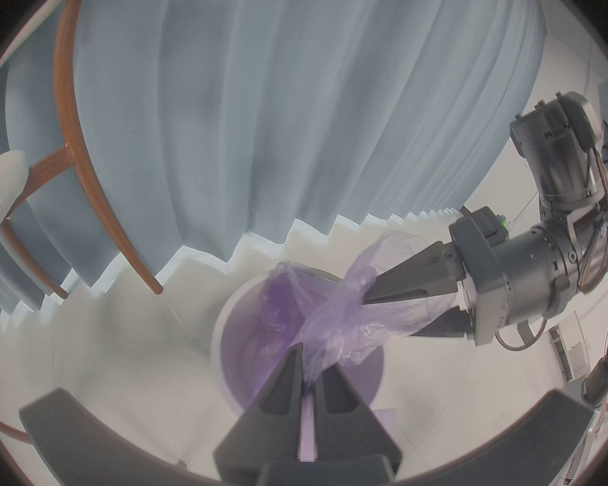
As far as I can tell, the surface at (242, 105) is 10 inches from the camera.
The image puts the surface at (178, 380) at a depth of 11 inches.
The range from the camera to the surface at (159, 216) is 13 inches.
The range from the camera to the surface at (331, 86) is 10 inches.
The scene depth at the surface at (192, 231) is 16 inches.
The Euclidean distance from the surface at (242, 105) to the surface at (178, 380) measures 21 inches.
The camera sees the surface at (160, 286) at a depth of 15 inches.
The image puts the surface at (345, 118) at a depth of 15 inches.
